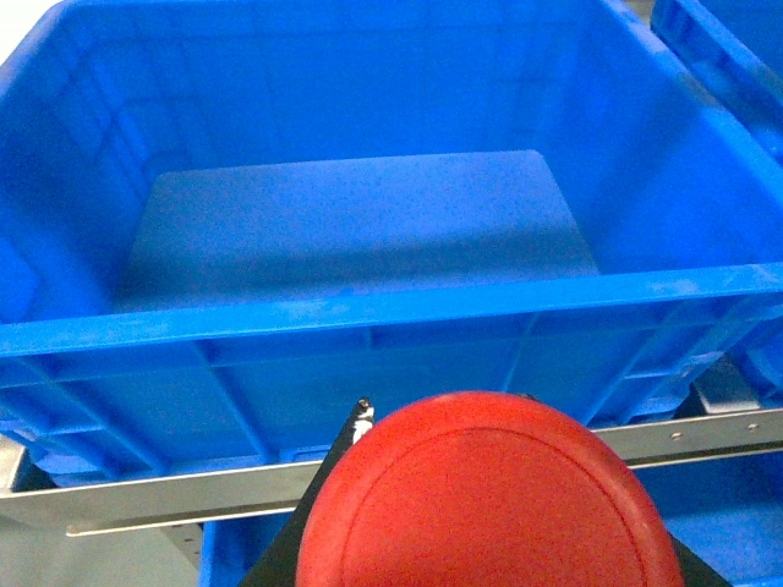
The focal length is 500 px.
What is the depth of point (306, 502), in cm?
7.4
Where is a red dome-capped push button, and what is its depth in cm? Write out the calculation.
Location: (474, 488)
Endpoints: (322, 489), (642, 489)
Size in pixels = 642 - 322 = 320 px
Actual size ≈ 4.2 cm
Depth = focal length * actual size / size in pixels = 500 * 4.2 / 320 = 6.6 cm
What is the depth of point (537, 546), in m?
0.060
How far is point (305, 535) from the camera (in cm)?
6.5
